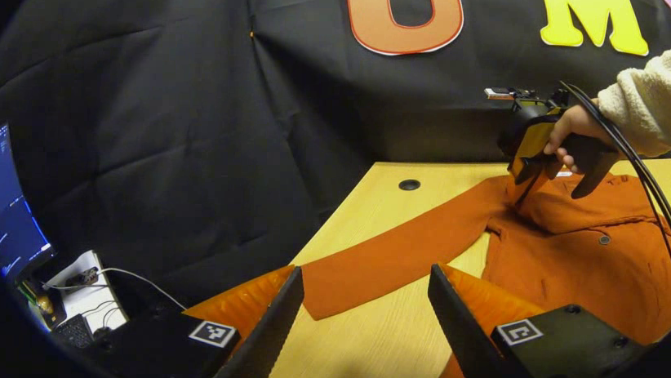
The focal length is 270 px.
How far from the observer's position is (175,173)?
22.61 inches

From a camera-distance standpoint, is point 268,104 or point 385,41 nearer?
point 385,41

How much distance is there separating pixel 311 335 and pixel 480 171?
54.2 cm

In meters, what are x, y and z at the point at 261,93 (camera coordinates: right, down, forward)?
(-0.208, -0.287, 0.648)

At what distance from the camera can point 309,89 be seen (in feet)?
2.123

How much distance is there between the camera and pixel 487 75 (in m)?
0.434

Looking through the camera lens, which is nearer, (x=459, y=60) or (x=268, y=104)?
(x=459, y=60)

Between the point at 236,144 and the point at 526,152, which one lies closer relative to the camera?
the point at 526,152

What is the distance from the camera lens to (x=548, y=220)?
32.6cm

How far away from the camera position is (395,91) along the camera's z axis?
0.552 m

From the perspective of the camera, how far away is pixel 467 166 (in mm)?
609

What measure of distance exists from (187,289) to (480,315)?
80.3 cm

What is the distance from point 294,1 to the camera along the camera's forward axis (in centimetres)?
50.3

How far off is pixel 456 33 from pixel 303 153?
54.2cm

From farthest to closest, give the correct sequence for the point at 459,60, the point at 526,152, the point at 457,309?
the point at 459,60 → the point at 526,152 → the point at 457,309

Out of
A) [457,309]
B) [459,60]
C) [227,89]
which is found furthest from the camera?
[227,89]

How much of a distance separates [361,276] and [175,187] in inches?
20.31

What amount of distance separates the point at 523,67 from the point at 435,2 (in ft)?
0.810

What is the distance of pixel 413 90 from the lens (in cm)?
53.3

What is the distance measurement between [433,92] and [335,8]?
34.0cm

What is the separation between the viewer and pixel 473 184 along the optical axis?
0.527 meters

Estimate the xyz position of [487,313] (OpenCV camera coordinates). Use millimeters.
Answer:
(62, 63, 86)

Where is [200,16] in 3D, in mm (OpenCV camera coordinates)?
(-376, -484, 470)
